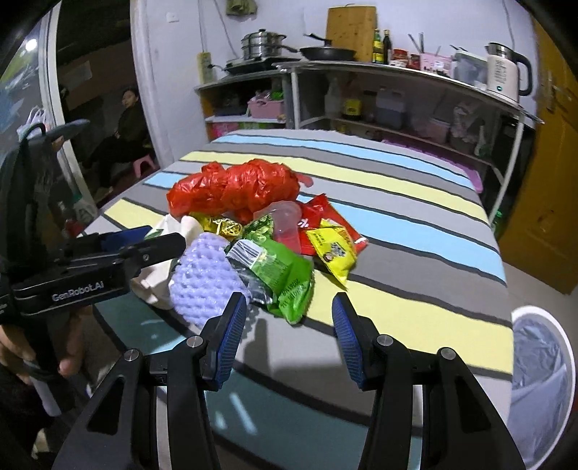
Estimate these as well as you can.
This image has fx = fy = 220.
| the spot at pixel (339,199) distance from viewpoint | 0.26 metres |
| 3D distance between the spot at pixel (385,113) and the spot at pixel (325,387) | 1.22 metres |
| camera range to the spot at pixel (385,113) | 0.94 metres |
